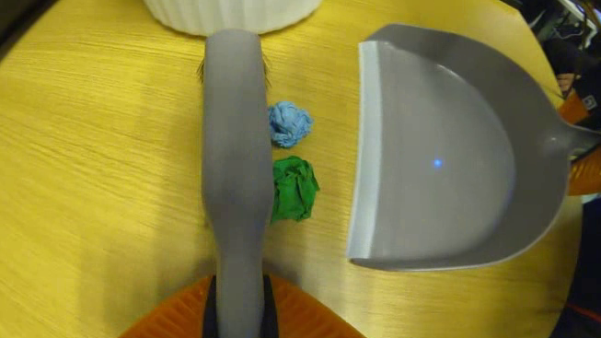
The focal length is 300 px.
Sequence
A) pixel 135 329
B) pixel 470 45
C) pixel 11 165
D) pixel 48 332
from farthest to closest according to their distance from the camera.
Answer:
pixel 470 45 > pixel 11 165 > pixel 48 332 > pixel 135 329

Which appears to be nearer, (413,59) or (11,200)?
(11,200)

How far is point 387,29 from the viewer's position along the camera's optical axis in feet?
0.747

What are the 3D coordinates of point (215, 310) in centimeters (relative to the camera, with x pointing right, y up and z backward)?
(-3.1, -6.6, -10.3)

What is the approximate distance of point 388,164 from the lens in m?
0.195

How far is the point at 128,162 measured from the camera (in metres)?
0.162

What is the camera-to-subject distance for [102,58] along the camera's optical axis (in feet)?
0.621

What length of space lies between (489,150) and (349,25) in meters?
0.178

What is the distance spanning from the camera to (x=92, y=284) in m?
0.130

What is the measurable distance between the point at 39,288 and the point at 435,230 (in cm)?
26.6

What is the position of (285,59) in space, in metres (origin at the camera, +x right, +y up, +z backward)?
(-0.009, 0.097, -0.215)

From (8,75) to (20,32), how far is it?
0.288 ft

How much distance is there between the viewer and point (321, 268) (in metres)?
0.163

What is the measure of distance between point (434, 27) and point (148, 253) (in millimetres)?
359

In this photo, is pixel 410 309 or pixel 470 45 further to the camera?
pixel 470 45

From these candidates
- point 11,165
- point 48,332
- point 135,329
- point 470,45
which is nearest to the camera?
point 135,329

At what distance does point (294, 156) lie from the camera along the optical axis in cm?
18.6

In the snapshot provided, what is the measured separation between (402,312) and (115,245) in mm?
182

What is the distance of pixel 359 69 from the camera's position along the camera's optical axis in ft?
0.732

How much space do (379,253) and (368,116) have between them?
10.7cm

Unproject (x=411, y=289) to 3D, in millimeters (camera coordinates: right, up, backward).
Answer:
(74, -86, -165)

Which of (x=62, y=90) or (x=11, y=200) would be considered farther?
(x=62, y=90)

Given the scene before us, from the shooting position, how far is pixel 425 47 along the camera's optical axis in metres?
0.230
